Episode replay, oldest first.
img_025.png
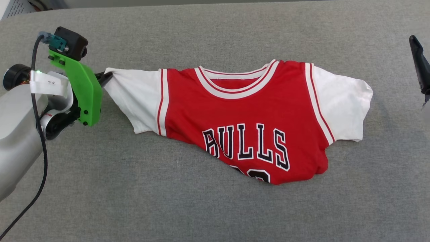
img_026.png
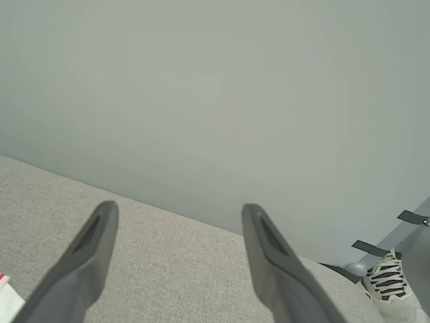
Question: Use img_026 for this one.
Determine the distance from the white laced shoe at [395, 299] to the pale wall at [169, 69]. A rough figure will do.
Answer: 68 cm

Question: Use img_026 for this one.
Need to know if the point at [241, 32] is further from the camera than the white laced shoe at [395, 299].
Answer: No

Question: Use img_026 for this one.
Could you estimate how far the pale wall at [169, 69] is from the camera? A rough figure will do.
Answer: 47 cm

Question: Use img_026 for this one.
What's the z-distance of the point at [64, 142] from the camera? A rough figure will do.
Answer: 56 cm

